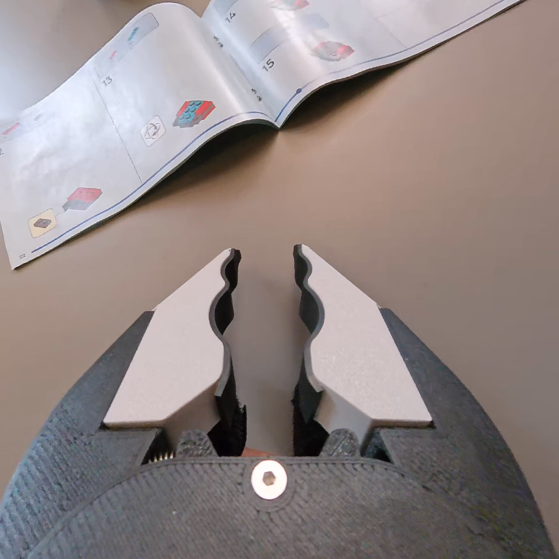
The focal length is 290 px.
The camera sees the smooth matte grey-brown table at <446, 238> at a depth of 0.155 meters.
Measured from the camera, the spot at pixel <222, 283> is 0.106 meters away.
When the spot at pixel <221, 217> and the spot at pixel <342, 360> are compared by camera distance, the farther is the spot at pixel <221, 217>.
